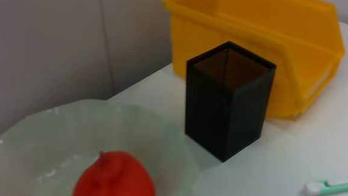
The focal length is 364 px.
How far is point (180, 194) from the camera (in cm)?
33.7
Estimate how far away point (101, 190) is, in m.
0.333
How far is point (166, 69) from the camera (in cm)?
58.0
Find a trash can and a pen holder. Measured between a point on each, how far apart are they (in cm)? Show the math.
Trash can: pixel (257, 35), depth: about 42.0 cm
Pen holder: pixel (230, 101), depth: about 37.3 cm
Offset in the image plane: about 8.8 cm
Depth offset = 42.0 - 37.3 = 4.7 cm
Distance = sqrt(offset in the image plane^2 + depth offset^2) = sqrt(8.8^2 + 4.7^2) = 10.0 cm
